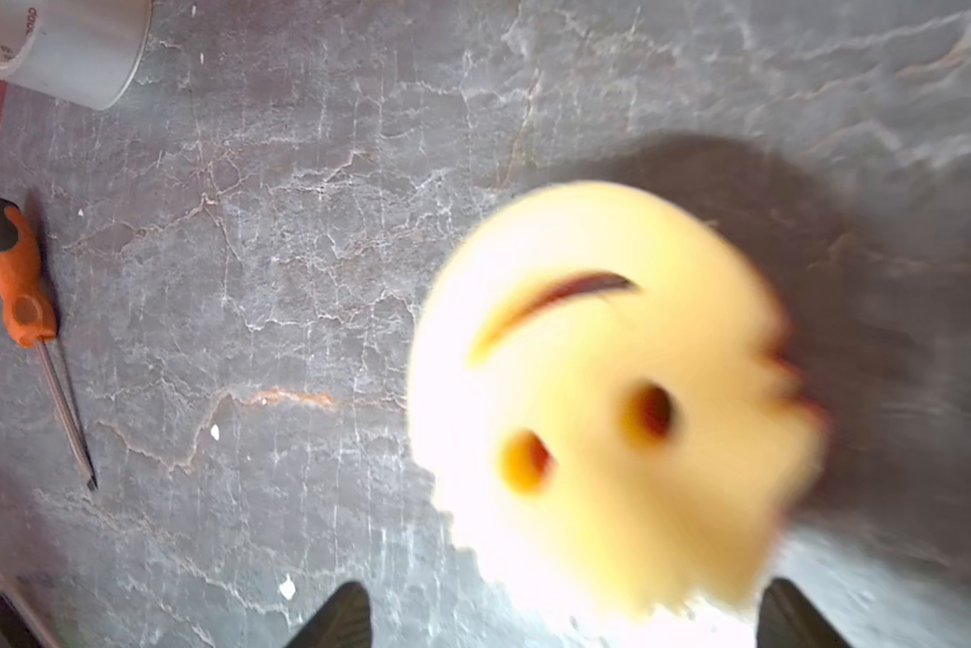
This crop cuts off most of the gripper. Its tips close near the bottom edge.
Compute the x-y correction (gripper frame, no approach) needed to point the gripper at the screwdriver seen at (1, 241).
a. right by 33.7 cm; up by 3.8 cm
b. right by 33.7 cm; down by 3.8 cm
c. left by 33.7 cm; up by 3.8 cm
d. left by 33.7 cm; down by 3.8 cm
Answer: d. left by 33.7 cm; down by 3.8 cm
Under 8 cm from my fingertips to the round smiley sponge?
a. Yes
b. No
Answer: a. Yes
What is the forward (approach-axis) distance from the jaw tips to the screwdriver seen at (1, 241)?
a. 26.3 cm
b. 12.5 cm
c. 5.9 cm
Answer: a. 26.3 cm
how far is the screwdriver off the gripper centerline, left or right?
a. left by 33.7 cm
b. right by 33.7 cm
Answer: a. left by 33.7 cm
